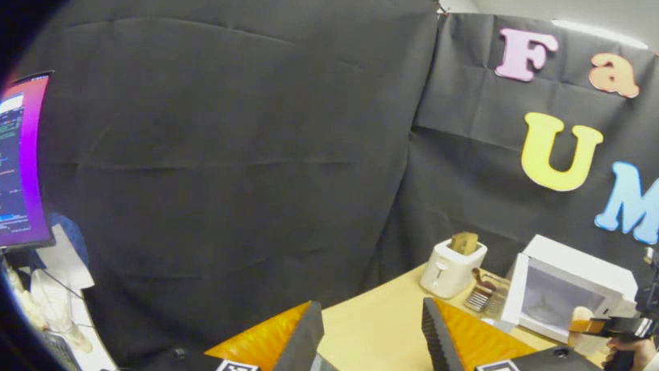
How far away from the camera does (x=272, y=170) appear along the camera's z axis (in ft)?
2.612

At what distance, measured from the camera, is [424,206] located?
1.147 m

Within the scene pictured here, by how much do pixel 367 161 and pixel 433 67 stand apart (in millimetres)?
704

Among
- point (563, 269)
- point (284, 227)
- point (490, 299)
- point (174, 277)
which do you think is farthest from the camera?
point (284, 227)

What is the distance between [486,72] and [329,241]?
1149mm

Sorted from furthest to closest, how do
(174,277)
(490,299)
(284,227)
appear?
1. (284,227)
2. (174,277)
3. (490,299)

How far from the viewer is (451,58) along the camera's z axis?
107.9cm

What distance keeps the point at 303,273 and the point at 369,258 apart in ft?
1.319

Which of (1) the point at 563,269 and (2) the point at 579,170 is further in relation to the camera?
(2) the point at 579,170

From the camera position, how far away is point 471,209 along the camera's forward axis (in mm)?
995

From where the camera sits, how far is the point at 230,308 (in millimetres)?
815

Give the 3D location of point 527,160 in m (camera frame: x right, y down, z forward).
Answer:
(0.799, -0.123, 0.826)

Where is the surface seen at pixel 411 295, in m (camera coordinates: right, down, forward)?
(0.241, 0.389, 0.710)

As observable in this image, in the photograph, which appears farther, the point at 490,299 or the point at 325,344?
the point at 490,299

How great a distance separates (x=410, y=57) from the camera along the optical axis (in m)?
1.019

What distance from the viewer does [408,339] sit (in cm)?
51.1

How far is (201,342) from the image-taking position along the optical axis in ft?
2.471

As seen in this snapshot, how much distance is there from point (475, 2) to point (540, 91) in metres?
2.956

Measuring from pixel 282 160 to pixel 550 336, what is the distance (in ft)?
3.424

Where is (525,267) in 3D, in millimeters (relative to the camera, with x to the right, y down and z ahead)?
(456, 226, 457)

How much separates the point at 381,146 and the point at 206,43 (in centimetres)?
81.3

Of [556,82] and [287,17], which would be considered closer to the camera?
[287,17]

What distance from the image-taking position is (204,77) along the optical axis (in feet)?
1.875
